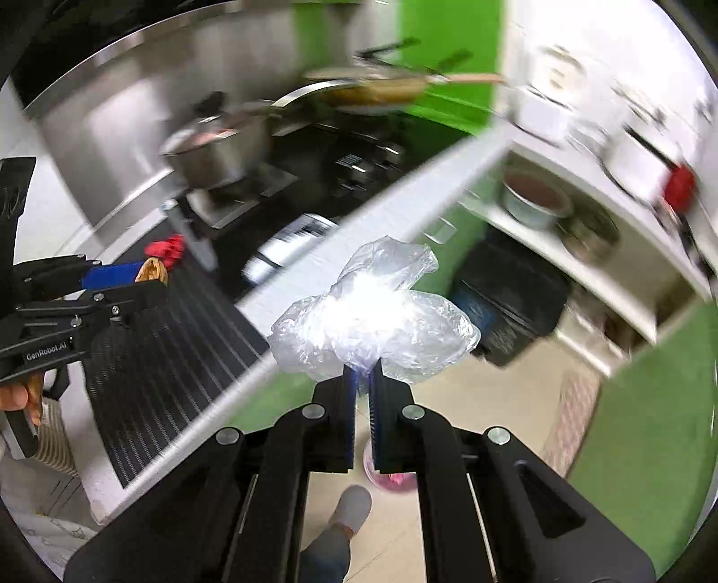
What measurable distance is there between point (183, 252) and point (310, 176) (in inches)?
10.99

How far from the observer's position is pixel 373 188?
47.1 centimetres

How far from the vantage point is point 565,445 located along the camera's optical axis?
0.79m

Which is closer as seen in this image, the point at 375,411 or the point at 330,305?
the point at 375,411

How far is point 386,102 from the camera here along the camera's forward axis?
510 millimetres

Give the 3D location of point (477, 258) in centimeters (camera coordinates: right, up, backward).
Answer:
(42.4, 11.3, -91.8)

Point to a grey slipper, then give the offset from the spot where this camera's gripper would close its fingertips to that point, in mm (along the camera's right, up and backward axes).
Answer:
(351, 505), offset (-26, -704, -612)

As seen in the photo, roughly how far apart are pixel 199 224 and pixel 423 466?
514mm

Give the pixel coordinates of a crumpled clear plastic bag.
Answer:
(375, 319)

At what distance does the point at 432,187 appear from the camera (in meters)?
0.48

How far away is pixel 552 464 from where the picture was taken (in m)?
0.76

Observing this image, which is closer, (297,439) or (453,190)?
(297,439)

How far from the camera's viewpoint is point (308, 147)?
585 millimetres

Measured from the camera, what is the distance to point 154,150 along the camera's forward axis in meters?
0.45

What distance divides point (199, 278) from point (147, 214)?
349 millimetres

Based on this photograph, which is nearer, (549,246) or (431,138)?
(431,138)

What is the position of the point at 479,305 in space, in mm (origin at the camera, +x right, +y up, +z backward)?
(412, -49, -879)

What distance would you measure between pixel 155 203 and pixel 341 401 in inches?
27.45

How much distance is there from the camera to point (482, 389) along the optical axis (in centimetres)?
100.3
